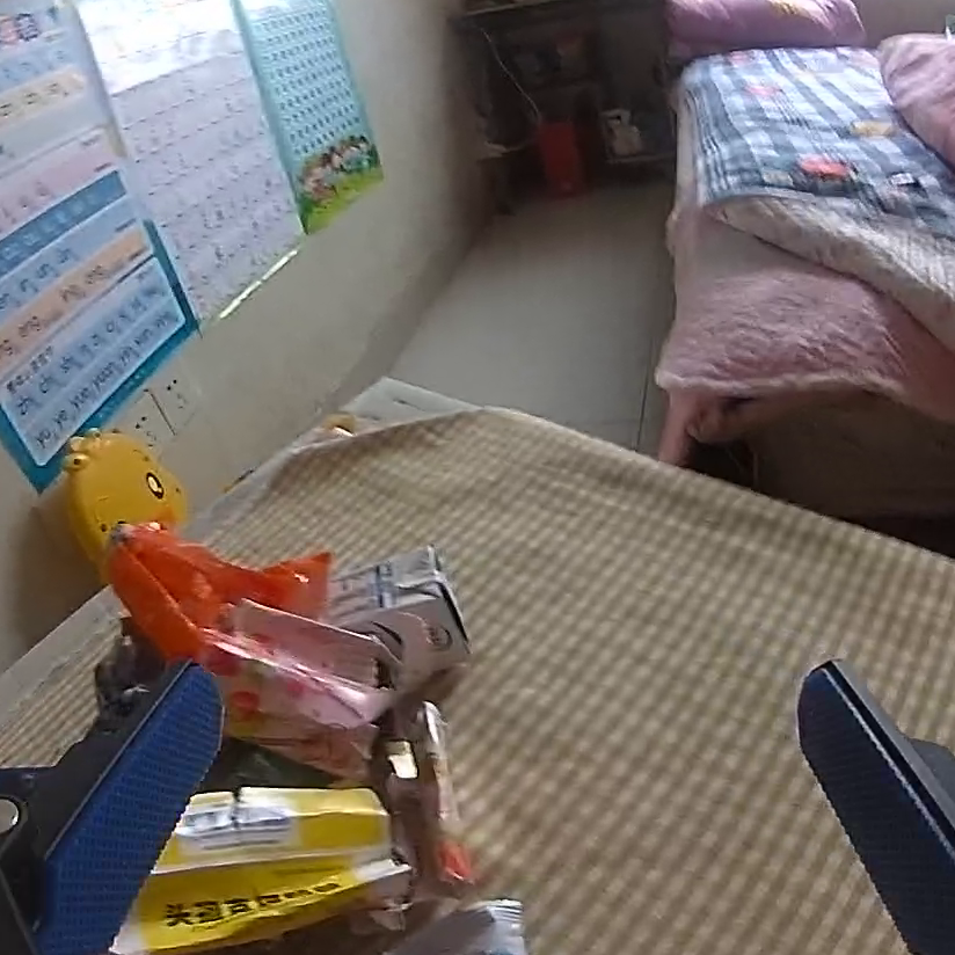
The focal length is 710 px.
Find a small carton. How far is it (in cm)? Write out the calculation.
Position in the image: (403, 602)
Edge pixels: (376, 565), (417, 688)
Apparent size = √((417 − 376)² + (688 − 565)²) = 130 px
Actual size ≈ 6.4 cm
Distance = focal length × actual size / apparent size = 710 × 6.4 / 130 = 35.0 cm
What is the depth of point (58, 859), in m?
0.060
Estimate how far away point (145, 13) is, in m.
0.826
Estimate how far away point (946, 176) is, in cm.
65.9
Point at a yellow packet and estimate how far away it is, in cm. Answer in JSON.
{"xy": [210, 905], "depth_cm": 19.0}
